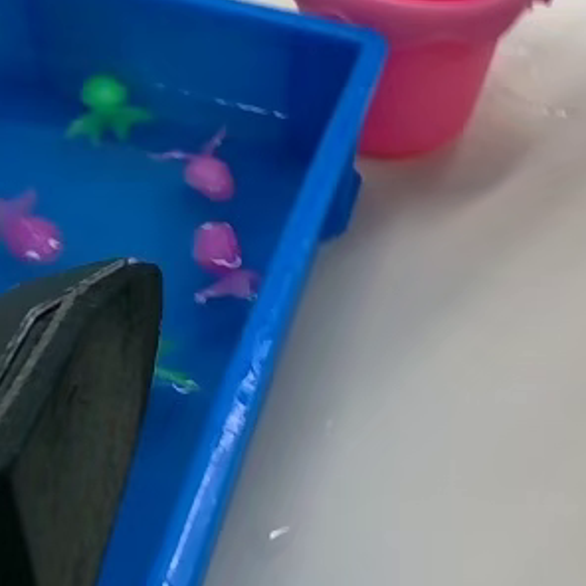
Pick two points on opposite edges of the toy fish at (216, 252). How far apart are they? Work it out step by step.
Actual size ≈ 2.1 cm
Edge pixels: (216, 222), (216, 274)
Apparent size = 274 - 222 = 52 px
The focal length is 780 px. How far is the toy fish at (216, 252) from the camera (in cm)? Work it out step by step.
Distance from the camera = focal length * actual size / apparent size = 780 * 2.1 / 52 = 31.5 cm
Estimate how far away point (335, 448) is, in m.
0.274
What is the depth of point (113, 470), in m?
0.082
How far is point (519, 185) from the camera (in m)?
0.396
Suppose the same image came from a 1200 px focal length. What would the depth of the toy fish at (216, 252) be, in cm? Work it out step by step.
Distance from the camera = focal length * actual size / apparent size = 1200 * 2.1 / 52 = 48.5 cm
